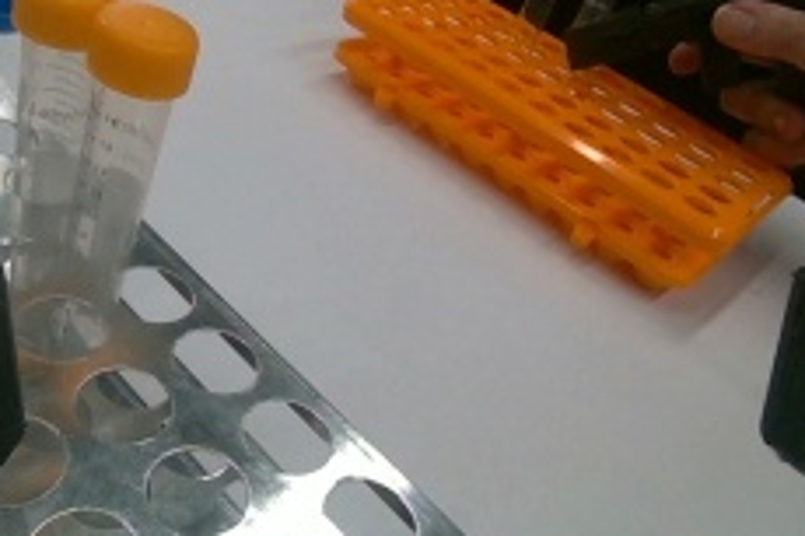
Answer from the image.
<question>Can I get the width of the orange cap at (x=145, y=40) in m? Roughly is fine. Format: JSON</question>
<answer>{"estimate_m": 0.02}</answer>
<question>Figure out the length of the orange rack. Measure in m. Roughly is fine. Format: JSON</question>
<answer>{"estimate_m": 0.24}</answer>
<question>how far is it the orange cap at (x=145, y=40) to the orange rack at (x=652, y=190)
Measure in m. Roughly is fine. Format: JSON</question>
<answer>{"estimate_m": 0.28}</answer>
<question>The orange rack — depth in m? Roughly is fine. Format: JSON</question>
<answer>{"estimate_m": 0.35}</answer>
